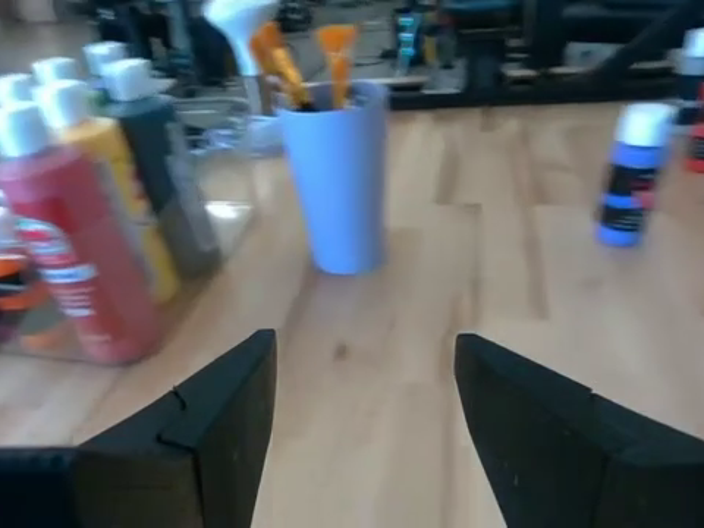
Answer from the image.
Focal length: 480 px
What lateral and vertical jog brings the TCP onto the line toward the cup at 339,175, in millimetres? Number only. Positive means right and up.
(+0, +6)
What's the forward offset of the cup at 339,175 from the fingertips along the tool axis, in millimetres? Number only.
225
